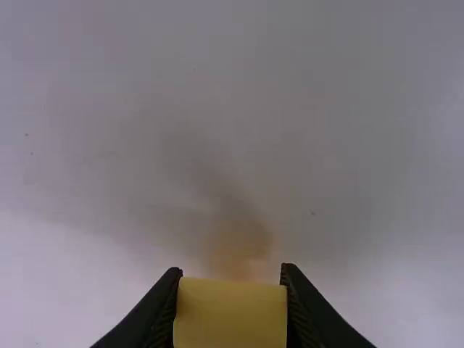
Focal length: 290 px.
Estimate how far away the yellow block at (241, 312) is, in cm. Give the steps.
True size: about 3.1 cm
Edges: (177, 312), (286, 312)
Apparent size = 286 - 177 = 109 px
Depth = focal length * true size / apparent size = 290 * 3.1 / 109 = 8.2 cm
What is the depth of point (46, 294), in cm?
14.9
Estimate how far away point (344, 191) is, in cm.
8.6
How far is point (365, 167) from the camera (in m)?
0.080
